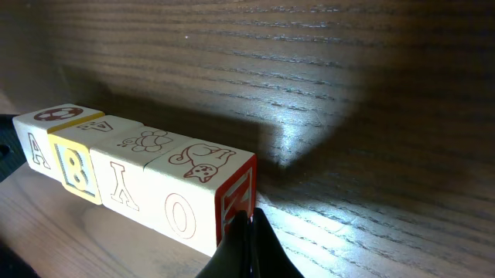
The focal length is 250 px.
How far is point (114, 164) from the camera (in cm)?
9.3
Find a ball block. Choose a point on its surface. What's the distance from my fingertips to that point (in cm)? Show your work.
Where the fingertips would meet: pixel (244, 230), depth: about 9.5 cm
Ball block: pixel (40, 123), depth: about 11.4 cm
Forward = object depth - fingertip depth = 11.4 - 9.5 = 1.9 cm
Right of the fingertips: about -9.4 cm
Down from the fingertips: about -4.2 cm
Total distance = sqrt(forward^2 + right^2 + down^2) = sqrt(1.9^2 + (-9.4)^2 + (-4.2)^2) = 10.5 cm
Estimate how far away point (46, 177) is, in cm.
20.1
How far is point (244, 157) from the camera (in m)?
0.094
